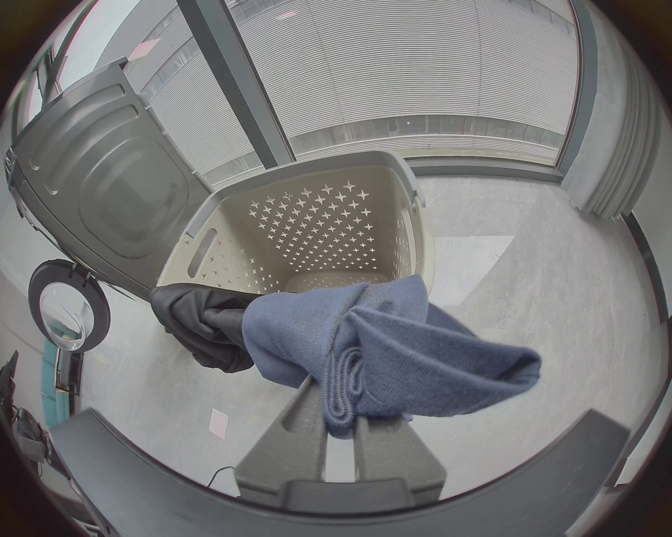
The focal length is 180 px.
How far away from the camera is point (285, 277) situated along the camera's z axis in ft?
1.814

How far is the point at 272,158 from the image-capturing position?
0.644 m

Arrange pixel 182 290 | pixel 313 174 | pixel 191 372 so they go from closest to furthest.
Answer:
pixel 182 290, pixel 313 174, pixel 191 372

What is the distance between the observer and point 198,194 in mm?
450

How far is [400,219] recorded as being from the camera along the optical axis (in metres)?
0.249

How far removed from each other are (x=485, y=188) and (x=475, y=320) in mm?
589

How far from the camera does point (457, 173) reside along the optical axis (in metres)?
0.667

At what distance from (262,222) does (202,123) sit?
770 mm

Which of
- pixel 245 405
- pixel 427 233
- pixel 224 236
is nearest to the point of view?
pixel 427 233

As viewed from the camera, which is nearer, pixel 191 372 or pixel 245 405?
pixel 245 405

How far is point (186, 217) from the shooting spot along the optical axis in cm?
42.1

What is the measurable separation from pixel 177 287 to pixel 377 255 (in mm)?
403

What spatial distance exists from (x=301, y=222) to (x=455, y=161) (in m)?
0.779

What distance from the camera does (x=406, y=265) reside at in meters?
0.237

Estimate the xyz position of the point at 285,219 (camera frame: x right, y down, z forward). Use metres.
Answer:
(-0.110, -0.106, 0.376)

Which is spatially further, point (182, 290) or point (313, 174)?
point (313, 174)

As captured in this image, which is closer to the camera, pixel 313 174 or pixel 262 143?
pixel 313 174

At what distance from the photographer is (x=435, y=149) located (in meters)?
0.667

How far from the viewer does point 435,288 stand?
0.454 meters

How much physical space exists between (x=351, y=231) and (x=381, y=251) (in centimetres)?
8.5

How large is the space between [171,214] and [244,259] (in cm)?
25.8

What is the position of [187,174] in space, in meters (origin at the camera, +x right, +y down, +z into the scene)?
(-0.438, -0.278, 0.405)

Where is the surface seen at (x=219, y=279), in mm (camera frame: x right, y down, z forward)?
(-242, 23, 337)
